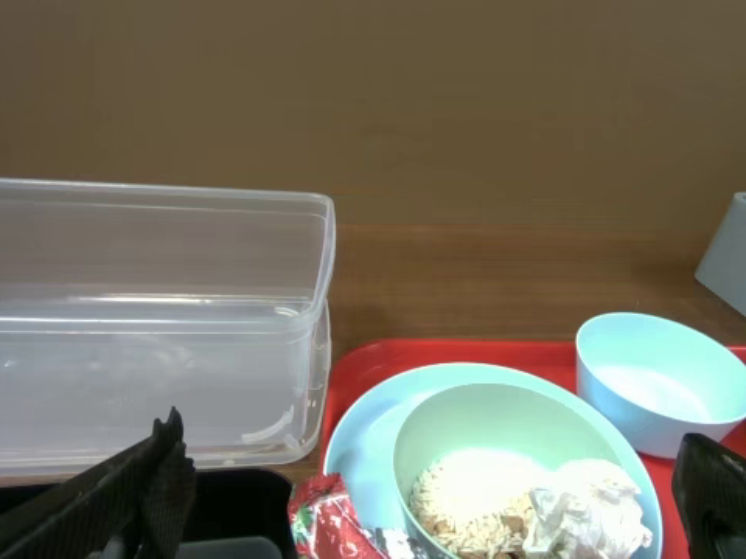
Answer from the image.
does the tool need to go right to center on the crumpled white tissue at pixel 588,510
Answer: Yes.
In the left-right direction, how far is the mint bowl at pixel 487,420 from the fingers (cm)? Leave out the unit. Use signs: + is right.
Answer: 3.3
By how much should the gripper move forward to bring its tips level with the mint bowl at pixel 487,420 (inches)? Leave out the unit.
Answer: 6.4
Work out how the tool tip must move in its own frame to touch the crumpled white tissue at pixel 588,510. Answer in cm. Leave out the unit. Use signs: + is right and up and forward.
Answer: [6.5, -10.5, 7.5]
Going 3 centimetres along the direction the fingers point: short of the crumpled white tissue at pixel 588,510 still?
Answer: Yes.
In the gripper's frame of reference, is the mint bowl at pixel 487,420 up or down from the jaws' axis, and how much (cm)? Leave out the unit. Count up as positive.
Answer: -13.6
